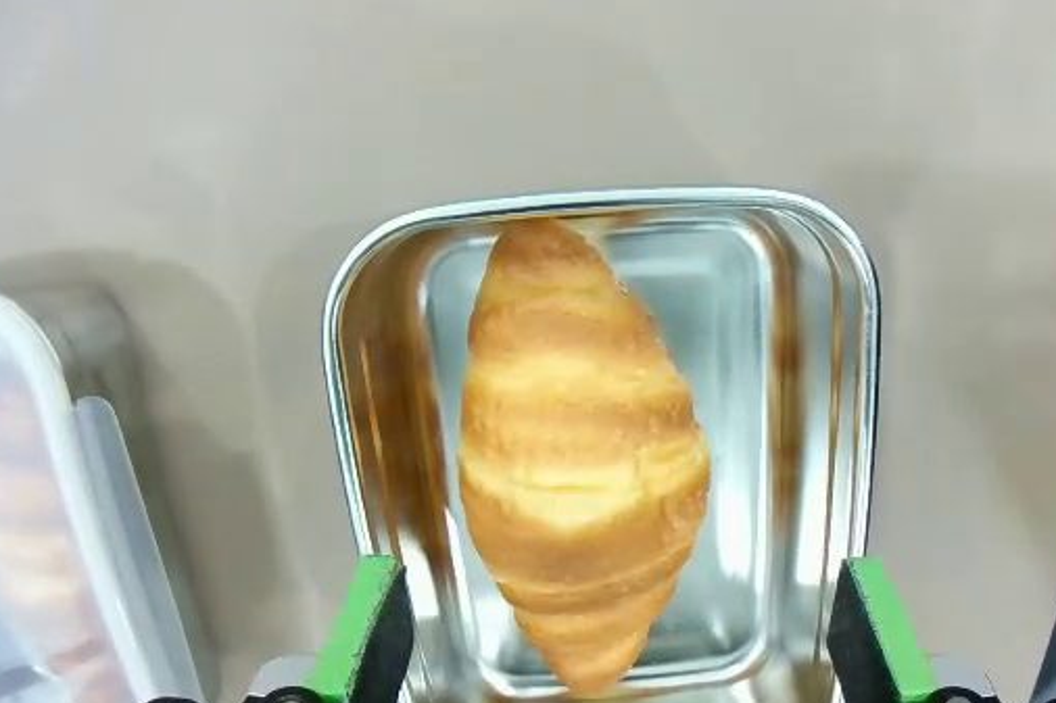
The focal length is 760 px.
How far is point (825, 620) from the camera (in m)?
0.212
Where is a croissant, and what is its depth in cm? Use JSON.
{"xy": [579, 449], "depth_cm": 18.2}
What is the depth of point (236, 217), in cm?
20.5
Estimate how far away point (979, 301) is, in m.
0.226
